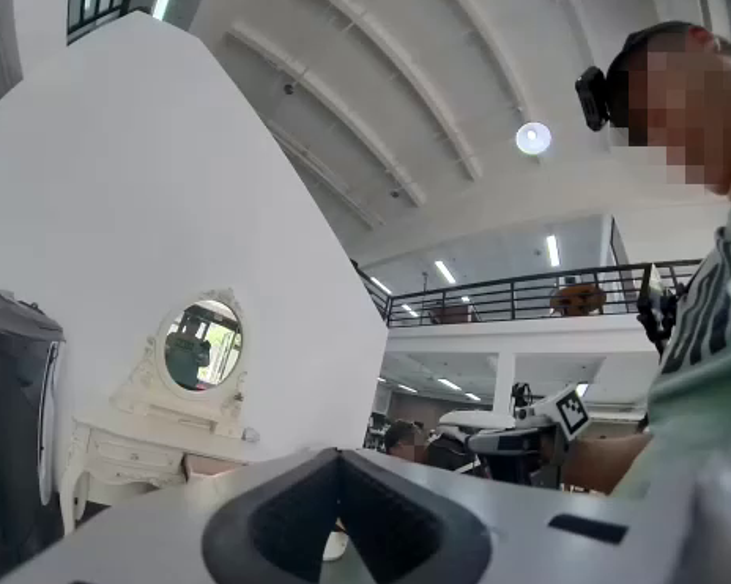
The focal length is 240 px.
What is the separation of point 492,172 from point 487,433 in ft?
24.18

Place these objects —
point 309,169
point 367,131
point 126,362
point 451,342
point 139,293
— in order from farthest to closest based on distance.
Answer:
1. point 309,169
2. point 367,131
3. point 451,342
4. point 139,293
5. point 126,362

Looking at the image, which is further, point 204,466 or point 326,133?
point 326,133

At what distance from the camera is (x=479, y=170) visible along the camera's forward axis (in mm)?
5985

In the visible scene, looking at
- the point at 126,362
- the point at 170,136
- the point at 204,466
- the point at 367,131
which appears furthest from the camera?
the point at 367,131

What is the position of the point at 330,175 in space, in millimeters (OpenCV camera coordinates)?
(-970, -3447, 6739)

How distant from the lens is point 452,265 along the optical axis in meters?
6.69

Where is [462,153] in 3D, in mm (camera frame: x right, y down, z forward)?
(2402, -3449, 5491)

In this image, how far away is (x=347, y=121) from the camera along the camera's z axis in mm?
5263

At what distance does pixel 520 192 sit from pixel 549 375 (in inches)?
161.61

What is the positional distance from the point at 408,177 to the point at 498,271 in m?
3.58

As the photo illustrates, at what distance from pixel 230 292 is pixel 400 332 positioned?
14.199ft

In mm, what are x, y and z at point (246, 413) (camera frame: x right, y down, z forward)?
(-791, 799, 1323)

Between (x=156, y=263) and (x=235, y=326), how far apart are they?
0.63m

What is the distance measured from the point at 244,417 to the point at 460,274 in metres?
6.49

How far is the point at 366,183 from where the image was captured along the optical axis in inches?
278.00

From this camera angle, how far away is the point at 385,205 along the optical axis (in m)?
7.56

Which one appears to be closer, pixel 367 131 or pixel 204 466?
pixel 204 466

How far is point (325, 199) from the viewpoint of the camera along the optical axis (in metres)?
7.34

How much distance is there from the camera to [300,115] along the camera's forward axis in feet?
17.97

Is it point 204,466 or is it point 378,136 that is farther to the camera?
point 378,136

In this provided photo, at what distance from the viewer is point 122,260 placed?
0.94 meters

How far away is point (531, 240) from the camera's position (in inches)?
206.94
